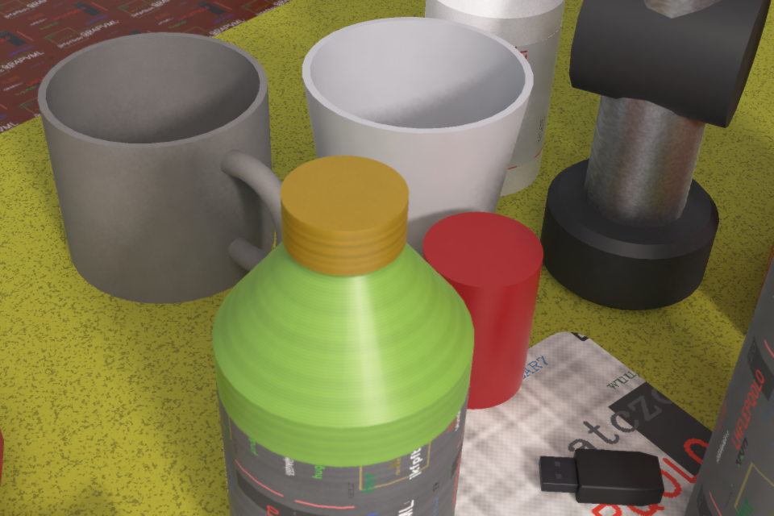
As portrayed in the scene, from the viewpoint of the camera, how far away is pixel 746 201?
0.495 meters

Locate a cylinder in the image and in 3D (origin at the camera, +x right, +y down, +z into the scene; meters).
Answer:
(491, 294), at (0.035, 0.012, 0.349)

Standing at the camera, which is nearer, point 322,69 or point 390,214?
point 390,214

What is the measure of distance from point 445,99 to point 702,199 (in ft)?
0.378

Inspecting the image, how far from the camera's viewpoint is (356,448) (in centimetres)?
25.0

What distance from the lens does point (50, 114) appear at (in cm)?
39.4

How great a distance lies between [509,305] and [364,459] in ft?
0.380

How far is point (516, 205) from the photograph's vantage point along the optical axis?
0.487 metres

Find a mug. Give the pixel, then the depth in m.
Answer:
(164, 191), 0.392 m

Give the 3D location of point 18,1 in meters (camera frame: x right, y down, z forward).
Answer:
(-0.779, -0.544, 2.211)

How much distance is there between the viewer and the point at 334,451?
0.251 metres

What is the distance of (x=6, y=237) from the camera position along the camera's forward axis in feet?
1.501

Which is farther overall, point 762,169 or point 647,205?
point 762,169

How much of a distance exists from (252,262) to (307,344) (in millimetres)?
175

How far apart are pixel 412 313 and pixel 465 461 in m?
0.131

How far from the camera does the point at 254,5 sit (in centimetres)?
223.0

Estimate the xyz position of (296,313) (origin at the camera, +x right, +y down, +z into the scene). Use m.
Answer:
(-0.021, 0.013, 0.246)

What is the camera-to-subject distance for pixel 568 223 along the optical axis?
42.3cm

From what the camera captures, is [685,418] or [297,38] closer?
[685,418]
